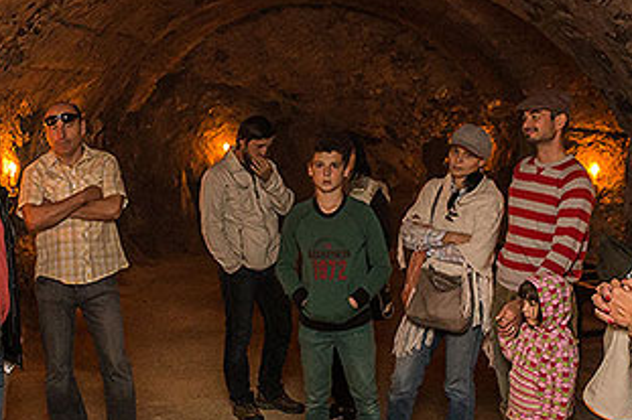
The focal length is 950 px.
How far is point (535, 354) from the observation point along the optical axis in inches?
161

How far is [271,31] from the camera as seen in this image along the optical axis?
10.4m

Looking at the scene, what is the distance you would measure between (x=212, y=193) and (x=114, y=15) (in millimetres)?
2434

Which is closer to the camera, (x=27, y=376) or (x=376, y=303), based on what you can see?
(x=376, y=303)

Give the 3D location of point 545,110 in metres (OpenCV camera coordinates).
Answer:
(1.02, -0.44, 4.42)

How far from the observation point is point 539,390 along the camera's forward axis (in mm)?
4051

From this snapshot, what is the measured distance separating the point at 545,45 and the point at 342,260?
15.0 feet

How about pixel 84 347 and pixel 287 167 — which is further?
pixel 287 167

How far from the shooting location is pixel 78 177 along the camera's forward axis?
15.7 feet

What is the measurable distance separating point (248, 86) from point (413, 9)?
8.27ft

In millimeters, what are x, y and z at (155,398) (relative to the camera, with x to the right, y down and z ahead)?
(-1021, 1200, 5933)

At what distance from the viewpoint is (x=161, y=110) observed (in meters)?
10.5

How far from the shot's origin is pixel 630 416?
3077 mm

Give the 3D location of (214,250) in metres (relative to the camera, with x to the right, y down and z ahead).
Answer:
(-0.61, 0.24, 5.61)

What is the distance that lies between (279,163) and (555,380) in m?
7.68

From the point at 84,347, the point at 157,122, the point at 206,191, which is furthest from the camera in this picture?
the point at 157,122

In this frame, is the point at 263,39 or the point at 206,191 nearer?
the point at 206,191

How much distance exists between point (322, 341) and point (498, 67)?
5.34 meters

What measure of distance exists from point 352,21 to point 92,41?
3.77 meters

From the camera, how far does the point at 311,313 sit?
4.48m

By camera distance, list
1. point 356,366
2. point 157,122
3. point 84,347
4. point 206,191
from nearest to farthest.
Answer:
1. point 356,366
2. point 206,191
3. point 84,347
4. point 157,122

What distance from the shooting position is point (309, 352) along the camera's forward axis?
4.56 meters

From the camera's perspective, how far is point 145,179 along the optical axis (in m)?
10.4
